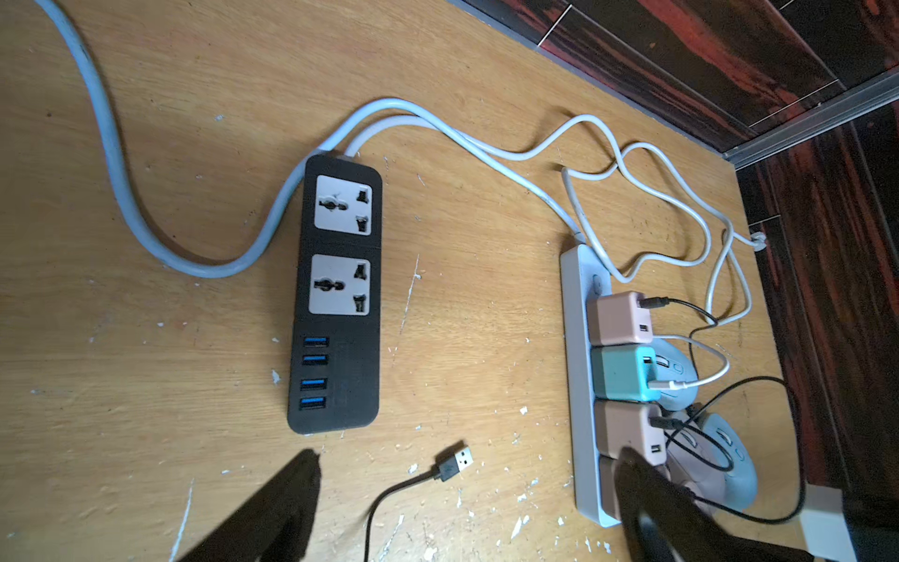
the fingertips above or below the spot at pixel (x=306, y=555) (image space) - Above.
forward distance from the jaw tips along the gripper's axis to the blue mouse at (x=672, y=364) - 194mm.
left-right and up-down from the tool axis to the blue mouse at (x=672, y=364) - Right: 219mm and down: 128mm.
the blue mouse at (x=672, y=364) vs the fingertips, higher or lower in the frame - Higher.
